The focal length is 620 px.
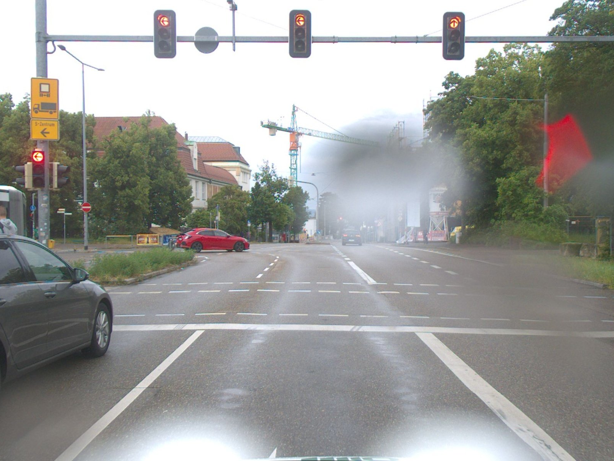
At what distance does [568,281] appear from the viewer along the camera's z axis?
18.3 metres

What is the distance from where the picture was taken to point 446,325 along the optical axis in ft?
31.4

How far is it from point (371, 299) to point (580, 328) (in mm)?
4356

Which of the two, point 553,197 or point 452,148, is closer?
point 553,197

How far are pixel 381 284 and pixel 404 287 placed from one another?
25.4 inches

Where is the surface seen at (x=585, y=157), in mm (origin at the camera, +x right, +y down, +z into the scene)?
(10181, -2538, 22505)

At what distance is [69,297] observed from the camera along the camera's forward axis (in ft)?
20.7

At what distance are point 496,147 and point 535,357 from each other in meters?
39.5

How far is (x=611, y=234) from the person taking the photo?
90.7ft

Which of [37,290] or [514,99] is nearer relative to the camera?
[37,290]

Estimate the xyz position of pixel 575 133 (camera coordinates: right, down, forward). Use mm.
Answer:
(9903, -3397, 22620)

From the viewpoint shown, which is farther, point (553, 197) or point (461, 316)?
point (553, 197)

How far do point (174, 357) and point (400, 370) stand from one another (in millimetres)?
2571

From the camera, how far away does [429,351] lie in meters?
7.51

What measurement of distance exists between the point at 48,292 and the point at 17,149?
55683 mm

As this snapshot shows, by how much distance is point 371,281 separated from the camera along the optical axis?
56.6 ft

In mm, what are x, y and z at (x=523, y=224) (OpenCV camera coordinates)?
(14122, -337, 40152)

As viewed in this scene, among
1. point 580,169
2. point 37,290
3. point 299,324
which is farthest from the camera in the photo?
point 580,169

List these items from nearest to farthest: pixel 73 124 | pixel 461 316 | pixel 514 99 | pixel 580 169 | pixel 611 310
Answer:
pixel 461 316 < pixel 611 310 < pixel 580 169 < pixel 514 99 < pixel 73 124

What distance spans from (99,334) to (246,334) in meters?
2.14

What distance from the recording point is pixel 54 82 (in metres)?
14.4

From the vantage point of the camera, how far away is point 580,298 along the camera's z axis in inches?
544

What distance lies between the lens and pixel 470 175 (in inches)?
1954
